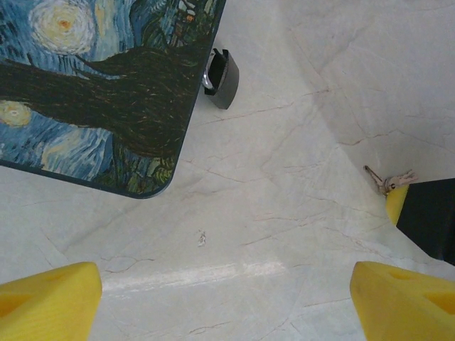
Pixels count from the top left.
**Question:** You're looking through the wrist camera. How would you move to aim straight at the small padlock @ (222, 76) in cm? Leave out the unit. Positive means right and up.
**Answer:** (-0.1, 4.9)

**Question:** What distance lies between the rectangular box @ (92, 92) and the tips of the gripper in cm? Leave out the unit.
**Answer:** 9.1

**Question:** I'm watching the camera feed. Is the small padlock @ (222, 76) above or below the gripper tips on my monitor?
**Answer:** above

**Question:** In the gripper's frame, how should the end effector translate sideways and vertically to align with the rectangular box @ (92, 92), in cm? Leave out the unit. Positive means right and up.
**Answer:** (-5.5, 5.1)

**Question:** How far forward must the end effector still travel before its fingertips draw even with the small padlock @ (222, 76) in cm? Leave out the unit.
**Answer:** 11.9

